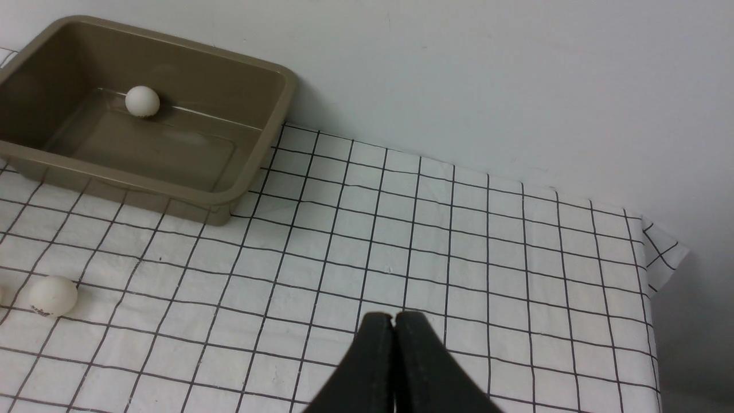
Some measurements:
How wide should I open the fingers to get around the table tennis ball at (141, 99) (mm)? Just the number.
41
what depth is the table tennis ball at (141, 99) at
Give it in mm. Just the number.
652
